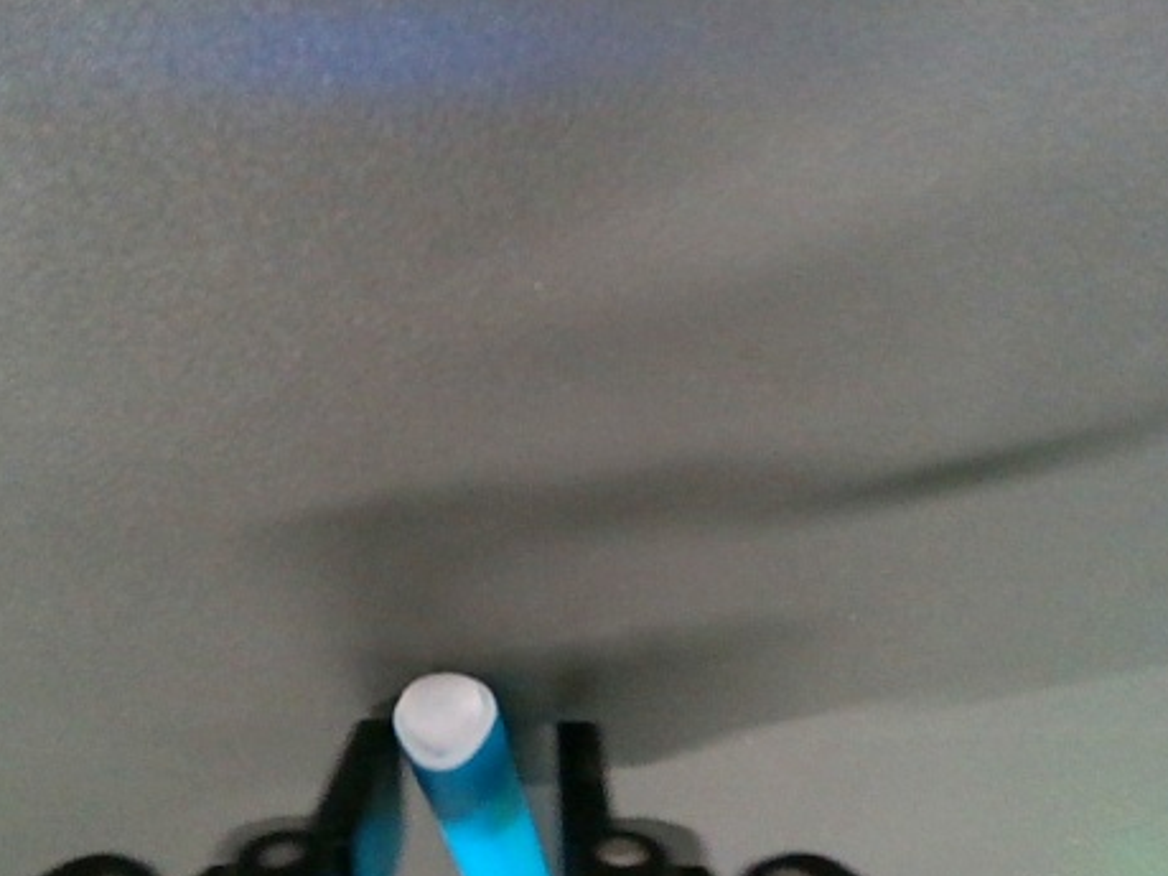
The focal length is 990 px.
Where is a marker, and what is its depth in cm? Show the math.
Position in the image: (477, 828)
Edges: (451, 857), (536, 821)
Size in the image = sqrt((536 - 451)^2 + (857 - 821)^2) = 92 px
Physical size: about 1.3 cm
Depth = focal length * physical size / size in the image = 990 * 1.3 / 92 = 14.0 cm
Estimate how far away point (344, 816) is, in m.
0.131
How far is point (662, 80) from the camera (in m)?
0.080
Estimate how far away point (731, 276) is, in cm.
9.3
